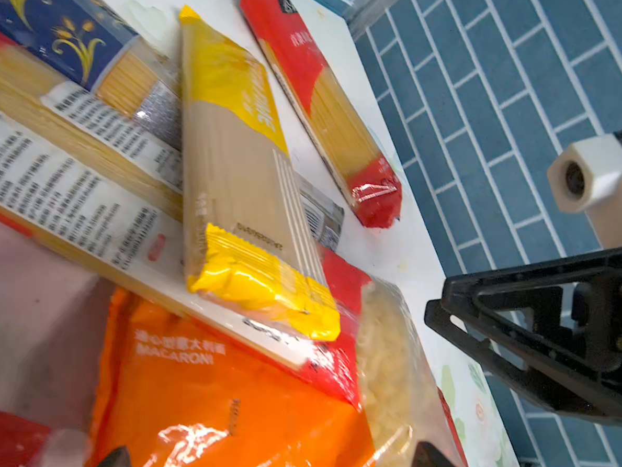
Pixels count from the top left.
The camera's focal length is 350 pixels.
Which sits closer to the camera, the point at 278,94 or the point at 442,441, in this frame?
the point at 442,441
I need the actual distance from the point at 205,137 to the point at 388,331, not the on-screen one. Roughly is fine. Write numbers in words.
eighteen centimetres
How far off is the point at 177,243 from whoever took this picture? Roughly is fine. Write numbers in words.
seventeen centimetres
Range to the point at 388,331? Roughly is fine. Write numbers in words.
twenty-seven centimetres
what is distance between the point at 591,349 and the point at 442,441
Roughly is fine. Write numbers in words.
thirteen centimetres
At what distance from the camera does the point at 213,256 appear? Roughly is fine. Write numbers in words.
twelve centimetres
Tell me how far into the scene the point at 205,137 sits, measured from the camera. Roughly is fine. Write numbers in words.
eighteen centimetres
